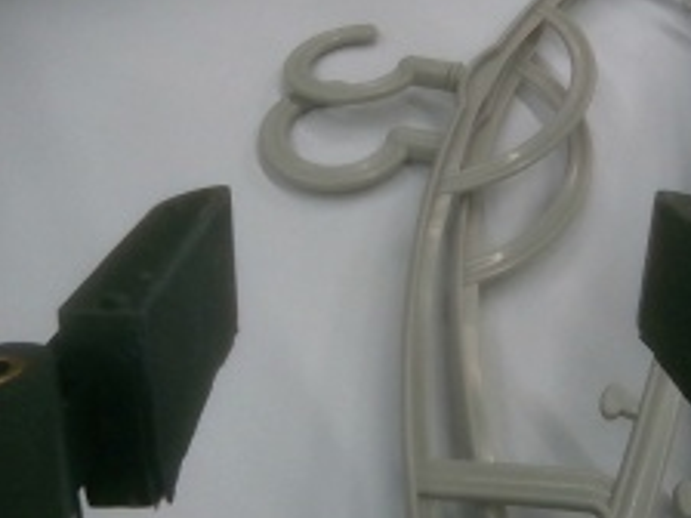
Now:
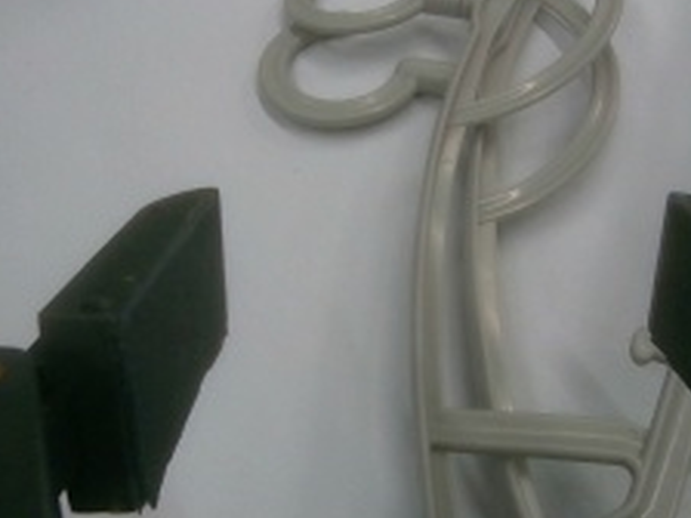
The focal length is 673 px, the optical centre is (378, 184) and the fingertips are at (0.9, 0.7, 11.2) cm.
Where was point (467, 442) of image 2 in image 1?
[451, 490]
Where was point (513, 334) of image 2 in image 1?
[494, 391]
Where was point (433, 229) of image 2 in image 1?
[422, 288]
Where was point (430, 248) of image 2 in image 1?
[419, 305]
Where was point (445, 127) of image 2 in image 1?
[433, 194]
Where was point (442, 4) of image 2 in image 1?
[431, 78]
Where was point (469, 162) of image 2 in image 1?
[455, 228]
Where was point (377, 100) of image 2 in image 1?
[371, 165]
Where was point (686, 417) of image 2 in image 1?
[649, 467]
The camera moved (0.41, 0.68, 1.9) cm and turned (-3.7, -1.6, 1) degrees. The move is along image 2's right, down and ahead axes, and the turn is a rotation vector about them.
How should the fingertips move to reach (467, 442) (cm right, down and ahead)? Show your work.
Match in image 1: (451, 490)
Lens distortion: small
With the camera's turn undone = (451, 490) rotated by (3.7, 1.6, -1) degrees = (473, 438)
Shift in x = 473 − 467 = 6 px, too small to triangulate
Estimated depth ≈ 17.1 cm
Right of the camera = (x − centre x) × depth / focal length = (467 − 378) × 17.1 / 673 = 2.3 cm
Down from the camera = (y − centre y) × depth / focal length = (442 − 184) × 17.1 / 673 = 6.6 cm
From the fingertips = (right, down, depth) − fingertips = (2.3, 6.6, 17.1) − (0.9, 0.7, 11.2) = (1.4, 5.9, 5.9) cm
Is that point where the fingertips would close? no
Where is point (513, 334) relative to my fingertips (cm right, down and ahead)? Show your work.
Match in image 1: (494, 391)
Lens distortion: small
With the camera's turn undone = (494, 391) rotated by (3.7, 1.6, -1) degrees = (514, 343)
Shift in y = 343 − 334 = 9 px, too small to triangulate
Estimated depth ≈ 20.2 cm
Right of the camera = (x − centre x) × depth / focal length = (513 − 378) × 20.2 / 673 = 4.1 cm
Down from the camera = (y − centre y) × depth / focal length = (334 − 184) × 20.2 / 673 = 4.5 cm
From the fingertips = (right, down, depth) − fingertips = (4.1, 4.5, 20.2) − (0.9, 0.7, 11.2) = (3.2, 3.8, 9.0) cm
Is that point where the fingertips would close? no
